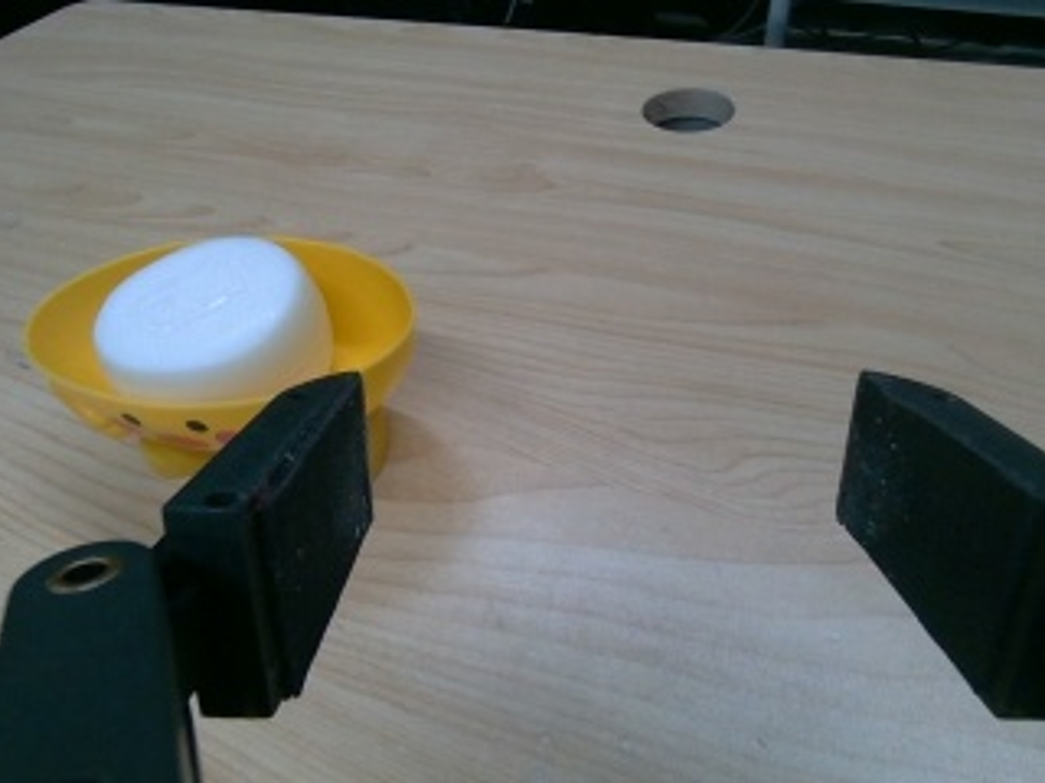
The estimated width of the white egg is 6.5 cm.
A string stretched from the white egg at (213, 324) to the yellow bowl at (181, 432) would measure 3.2 cm.
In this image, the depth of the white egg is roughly 20.3 cm.
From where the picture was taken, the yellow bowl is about 20.0 cm away.
